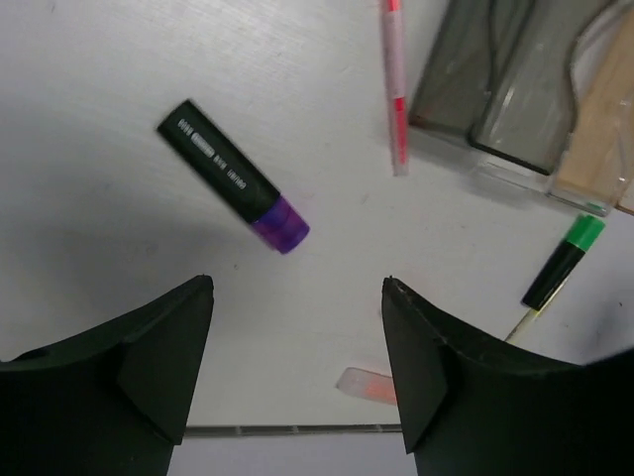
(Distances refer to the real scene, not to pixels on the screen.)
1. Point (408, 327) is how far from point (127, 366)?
roughly 7.0 cm
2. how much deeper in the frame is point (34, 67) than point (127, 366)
roughly 9.3 cm
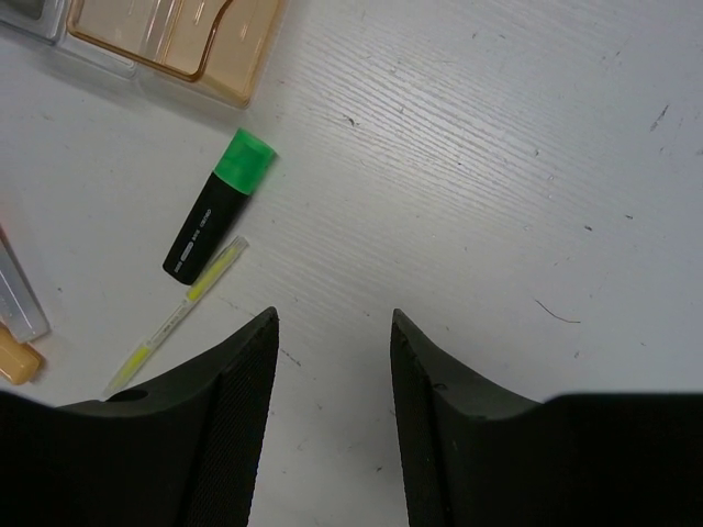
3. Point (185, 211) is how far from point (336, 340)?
roughly 13.2 cm
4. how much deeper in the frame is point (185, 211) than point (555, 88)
roughly 4.5 cm
